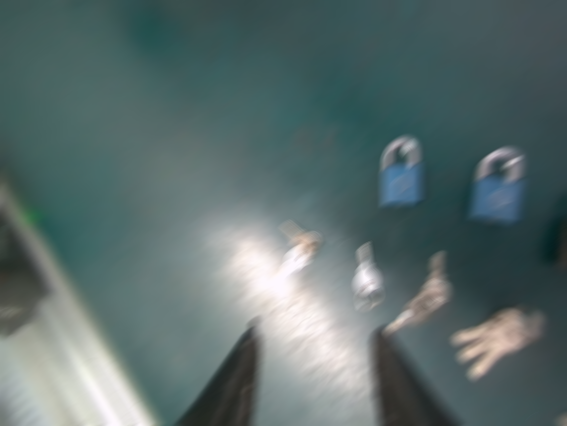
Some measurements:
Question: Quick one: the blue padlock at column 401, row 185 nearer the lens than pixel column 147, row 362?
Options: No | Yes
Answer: Yes

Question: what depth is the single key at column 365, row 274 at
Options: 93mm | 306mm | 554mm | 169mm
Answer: 169mm

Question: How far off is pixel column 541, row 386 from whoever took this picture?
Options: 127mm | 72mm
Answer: 127mm

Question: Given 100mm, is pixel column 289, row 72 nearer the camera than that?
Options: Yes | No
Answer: No

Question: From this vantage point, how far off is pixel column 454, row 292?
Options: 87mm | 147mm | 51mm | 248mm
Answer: 147mm

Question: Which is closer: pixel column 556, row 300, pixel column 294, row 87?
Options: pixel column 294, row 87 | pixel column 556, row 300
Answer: pixel column 556, row 300

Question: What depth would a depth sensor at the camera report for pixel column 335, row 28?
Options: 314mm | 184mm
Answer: 184mm

